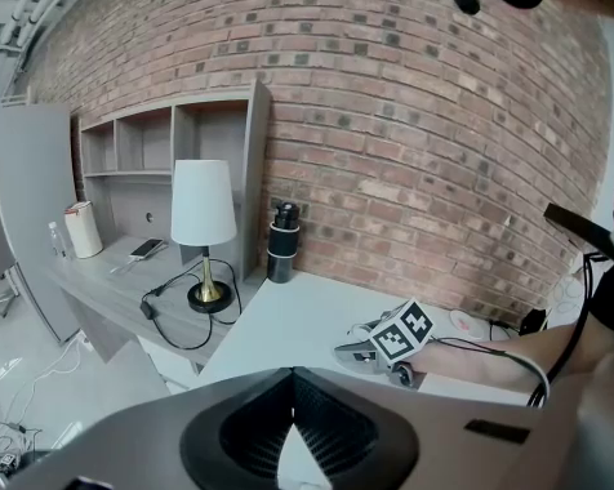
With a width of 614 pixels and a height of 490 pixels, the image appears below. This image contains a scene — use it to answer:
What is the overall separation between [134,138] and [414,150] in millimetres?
1011

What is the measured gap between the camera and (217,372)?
1.024ft

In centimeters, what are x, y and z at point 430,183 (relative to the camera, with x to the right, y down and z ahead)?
(38.2, -19.9, 56.0)

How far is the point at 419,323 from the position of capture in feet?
0.896

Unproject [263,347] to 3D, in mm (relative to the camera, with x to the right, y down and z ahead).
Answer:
(-97, 232, 396)

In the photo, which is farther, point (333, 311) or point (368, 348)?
point (333, 311)

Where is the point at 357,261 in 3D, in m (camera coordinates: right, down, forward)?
(0.184, 0.056, 0.693)

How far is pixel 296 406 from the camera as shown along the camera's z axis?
0.085 metres

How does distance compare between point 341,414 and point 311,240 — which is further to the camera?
point 311,240

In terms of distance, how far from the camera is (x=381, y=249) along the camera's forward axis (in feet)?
2.172

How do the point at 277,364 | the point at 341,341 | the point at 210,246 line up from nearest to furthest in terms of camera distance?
the point at 277,364, the point at 341,341, the point at 210,246

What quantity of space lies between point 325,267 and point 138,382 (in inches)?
48.57

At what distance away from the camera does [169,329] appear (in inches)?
15.47

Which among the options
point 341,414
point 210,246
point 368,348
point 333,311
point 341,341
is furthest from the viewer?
point 210,246

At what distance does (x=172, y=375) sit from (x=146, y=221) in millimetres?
714

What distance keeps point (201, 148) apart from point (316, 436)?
2.644 ft

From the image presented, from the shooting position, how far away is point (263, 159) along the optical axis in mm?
614

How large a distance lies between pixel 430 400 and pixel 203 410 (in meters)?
0.092

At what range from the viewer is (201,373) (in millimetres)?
300

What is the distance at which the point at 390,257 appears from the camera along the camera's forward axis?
66.5 centimetres

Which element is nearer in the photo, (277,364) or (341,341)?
(277,364)

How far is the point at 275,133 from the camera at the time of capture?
591 mm

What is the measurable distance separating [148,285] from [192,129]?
0.543m
